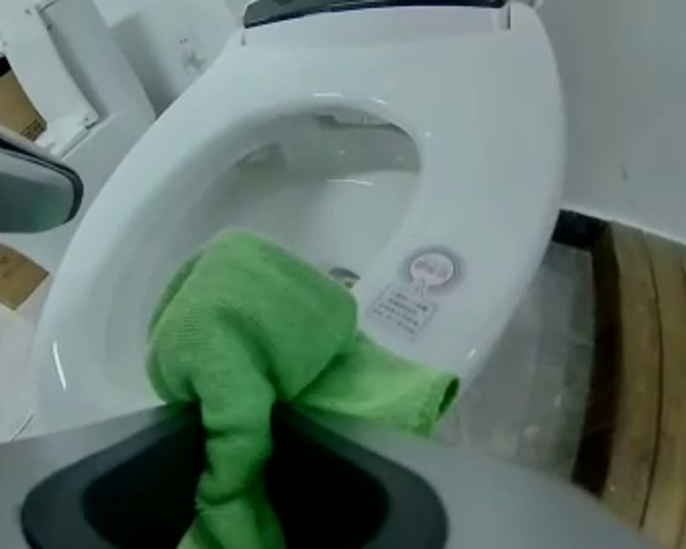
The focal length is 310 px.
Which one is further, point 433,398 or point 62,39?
point 62,39

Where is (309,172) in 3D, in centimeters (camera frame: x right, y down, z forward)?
(-4.4, -14.7, 43.5)

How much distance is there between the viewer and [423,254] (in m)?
0.164

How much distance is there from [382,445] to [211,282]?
0.073 metres

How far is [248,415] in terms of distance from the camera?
0.092 metres

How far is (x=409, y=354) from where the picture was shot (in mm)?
138

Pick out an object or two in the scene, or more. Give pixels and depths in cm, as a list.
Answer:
- green cloth (239, 352): 9.6 cm

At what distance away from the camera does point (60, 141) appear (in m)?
0.495

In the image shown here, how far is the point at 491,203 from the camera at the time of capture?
0.564ft

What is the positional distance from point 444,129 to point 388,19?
0.469 ft

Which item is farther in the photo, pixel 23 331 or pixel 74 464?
pixel 23 331

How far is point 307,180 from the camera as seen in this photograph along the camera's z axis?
17.26 inches

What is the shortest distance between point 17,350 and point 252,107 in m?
1.055

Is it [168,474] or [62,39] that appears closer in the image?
[168,474]

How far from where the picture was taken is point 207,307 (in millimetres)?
95

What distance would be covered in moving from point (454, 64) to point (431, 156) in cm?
10.7

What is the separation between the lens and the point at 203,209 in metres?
0.335

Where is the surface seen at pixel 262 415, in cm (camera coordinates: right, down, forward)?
(-2.4, 4.7, 9.4)
